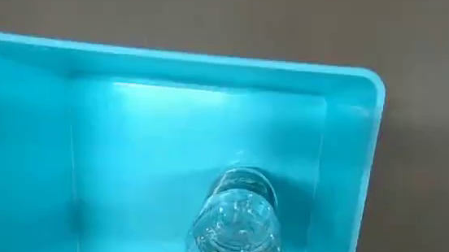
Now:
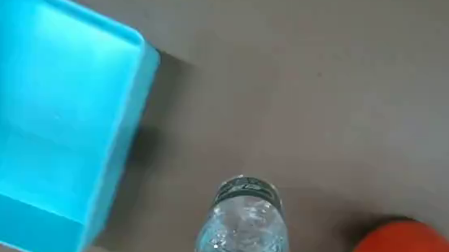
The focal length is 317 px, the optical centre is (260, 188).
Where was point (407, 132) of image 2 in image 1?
out of view
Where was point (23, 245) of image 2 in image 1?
out of view
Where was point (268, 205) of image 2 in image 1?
moved
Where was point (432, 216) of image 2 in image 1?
out of view
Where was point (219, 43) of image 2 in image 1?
[431, 48]
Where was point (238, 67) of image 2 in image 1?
out of view
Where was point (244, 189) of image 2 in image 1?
moved
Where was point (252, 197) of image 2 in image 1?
moved
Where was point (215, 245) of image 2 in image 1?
moved
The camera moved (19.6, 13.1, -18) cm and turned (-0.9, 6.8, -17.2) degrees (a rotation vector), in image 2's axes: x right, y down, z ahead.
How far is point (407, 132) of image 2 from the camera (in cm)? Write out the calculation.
Match in image 1: out of view, so can't triangulate
Depth ≈ 49.5 cm
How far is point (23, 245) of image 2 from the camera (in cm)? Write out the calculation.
Match in image 1: out of view, so can't triangulate
Depth ≈ 44.0 cm
